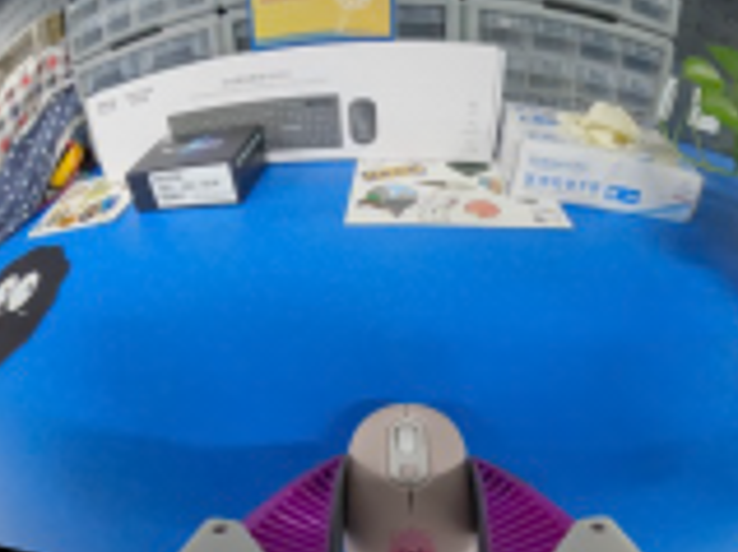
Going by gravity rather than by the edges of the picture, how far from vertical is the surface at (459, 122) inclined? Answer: 0°
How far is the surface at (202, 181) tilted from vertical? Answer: 1°
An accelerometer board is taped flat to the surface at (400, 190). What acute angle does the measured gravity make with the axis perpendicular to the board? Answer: 1°
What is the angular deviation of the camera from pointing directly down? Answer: 50°
